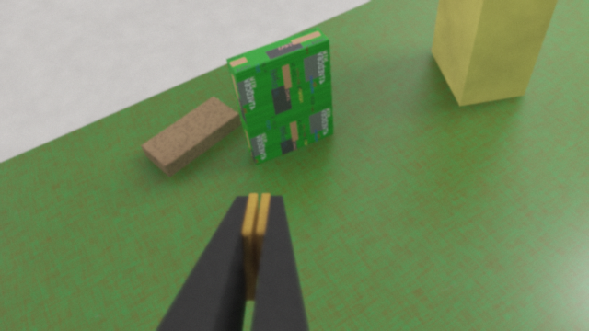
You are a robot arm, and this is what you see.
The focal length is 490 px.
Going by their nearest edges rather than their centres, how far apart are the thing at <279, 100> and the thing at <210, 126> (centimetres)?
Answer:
3.1 centimetres
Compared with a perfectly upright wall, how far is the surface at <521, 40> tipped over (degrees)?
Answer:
0 deg
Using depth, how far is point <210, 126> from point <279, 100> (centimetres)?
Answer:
9.1 centimetres
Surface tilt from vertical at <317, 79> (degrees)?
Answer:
0 deg
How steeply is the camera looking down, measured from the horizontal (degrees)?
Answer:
50 deg
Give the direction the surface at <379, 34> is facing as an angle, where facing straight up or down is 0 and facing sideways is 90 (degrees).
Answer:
0 deg
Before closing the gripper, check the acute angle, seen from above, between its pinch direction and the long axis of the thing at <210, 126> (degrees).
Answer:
45 deg
